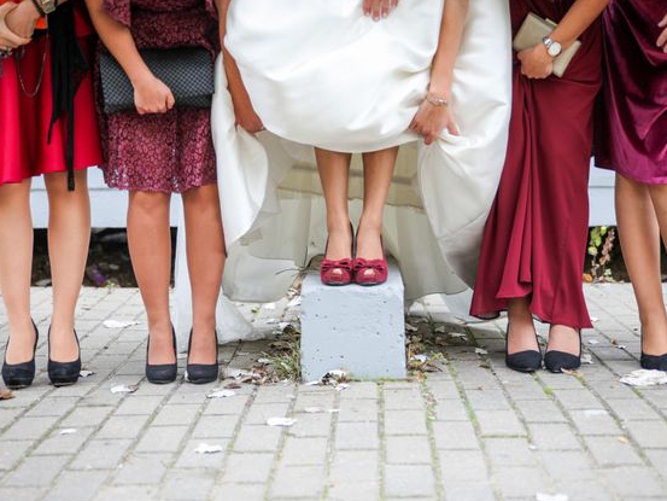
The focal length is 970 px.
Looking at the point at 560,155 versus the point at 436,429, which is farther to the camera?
the point at 560,155

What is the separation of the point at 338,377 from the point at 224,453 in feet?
2.36

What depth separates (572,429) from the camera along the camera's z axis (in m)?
2.74

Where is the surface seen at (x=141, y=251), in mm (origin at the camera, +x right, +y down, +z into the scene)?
(-636, 4, 3247)

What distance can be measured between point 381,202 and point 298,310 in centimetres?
154

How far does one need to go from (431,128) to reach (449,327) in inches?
48.5

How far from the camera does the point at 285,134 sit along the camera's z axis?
3.15m

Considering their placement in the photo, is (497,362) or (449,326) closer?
(497,362)

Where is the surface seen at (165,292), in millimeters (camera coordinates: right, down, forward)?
(-571, 144, 3333)

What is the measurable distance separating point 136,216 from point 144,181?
129 mm

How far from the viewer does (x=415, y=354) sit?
3614mm

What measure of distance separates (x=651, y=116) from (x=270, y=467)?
5.68 ft

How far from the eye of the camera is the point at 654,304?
3.39 metres

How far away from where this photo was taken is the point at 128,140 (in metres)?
3.16

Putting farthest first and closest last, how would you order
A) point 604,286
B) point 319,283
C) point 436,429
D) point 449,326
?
point 604,286
point 449,326
point 319,283
point 436,429

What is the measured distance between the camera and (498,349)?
377 centimetres

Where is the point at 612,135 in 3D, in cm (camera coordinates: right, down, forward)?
(96, -39, 334)

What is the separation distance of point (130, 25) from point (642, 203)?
182 cm

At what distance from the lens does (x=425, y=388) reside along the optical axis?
3177 mm

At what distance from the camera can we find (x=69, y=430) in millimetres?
2833

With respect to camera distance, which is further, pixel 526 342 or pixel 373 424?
pixel 526 342

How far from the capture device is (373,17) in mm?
3102

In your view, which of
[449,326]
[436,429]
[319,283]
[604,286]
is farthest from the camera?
[604,286]
